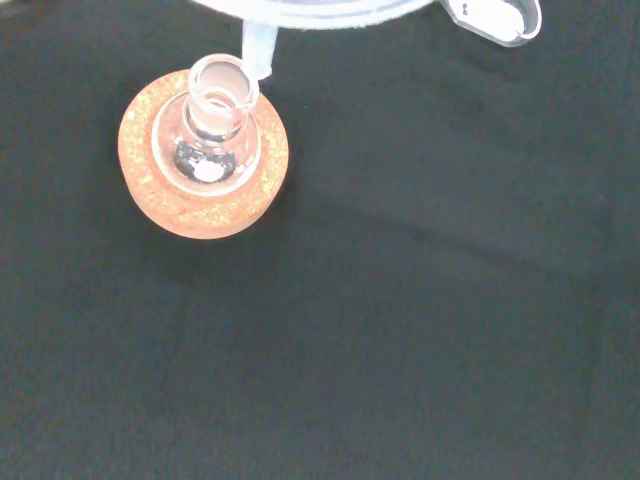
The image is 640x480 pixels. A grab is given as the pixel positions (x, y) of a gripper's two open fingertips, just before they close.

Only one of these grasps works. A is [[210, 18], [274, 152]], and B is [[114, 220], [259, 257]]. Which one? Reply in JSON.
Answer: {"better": "A", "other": "slips"}

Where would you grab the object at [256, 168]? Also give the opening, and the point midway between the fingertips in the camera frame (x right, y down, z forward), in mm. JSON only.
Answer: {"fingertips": [[149, 69], [293, 117]], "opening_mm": 59, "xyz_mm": [-40, -59, 245]}

